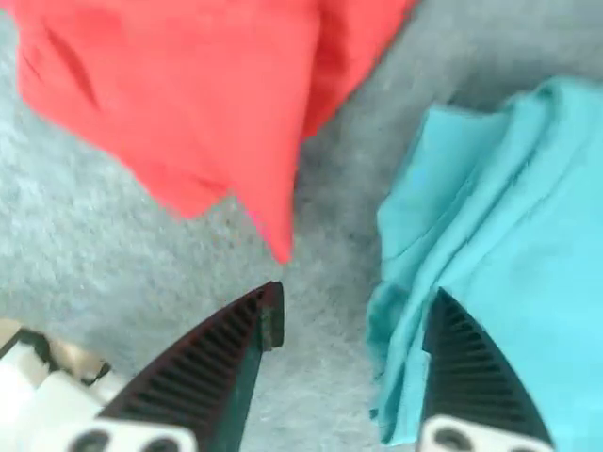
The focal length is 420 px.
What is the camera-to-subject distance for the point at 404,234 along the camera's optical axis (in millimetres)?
151

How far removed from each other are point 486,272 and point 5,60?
0.660 ft

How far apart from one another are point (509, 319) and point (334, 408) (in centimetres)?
12.9

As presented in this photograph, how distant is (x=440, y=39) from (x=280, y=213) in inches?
3.22

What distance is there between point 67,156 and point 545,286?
0.20 meters

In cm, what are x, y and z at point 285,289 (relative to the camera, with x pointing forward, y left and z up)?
(20.8, 1.2, -3.1)

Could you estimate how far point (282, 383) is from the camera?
0.24 metres

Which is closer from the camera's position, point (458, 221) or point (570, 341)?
point (458, 221)

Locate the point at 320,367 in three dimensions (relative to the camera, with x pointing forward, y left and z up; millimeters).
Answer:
(232, -6, -77)

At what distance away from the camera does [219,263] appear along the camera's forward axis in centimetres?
20.4

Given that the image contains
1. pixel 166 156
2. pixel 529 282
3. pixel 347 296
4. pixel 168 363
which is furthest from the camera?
pixel 347 296

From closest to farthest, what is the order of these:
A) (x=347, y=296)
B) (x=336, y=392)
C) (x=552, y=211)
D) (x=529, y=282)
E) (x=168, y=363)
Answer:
(x=168, y=363) → (x=552, y=211) → (x=529, y=282) → (x=347, y=296) → (x=336, y=392)

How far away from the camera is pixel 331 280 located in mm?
202

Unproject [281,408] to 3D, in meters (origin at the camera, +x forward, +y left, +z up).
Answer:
(0.251, 0.017, -0.107)

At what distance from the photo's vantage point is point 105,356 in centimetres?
23.8

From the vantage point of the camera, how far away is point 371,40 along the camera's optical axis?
0.14m

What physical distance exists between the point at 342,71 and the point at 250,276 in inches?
4.18

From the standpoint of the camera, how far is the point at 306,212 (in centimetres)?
18.5

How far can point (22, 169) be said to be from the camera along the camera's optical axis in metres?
0.19

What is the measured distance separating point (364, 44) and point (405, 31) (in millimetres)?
16

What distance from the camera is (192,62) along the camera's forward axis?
0.489 feet

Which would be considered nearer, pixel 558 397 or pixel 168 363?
pixel 168 363

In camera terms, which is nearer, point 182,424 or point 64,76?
point 182,424
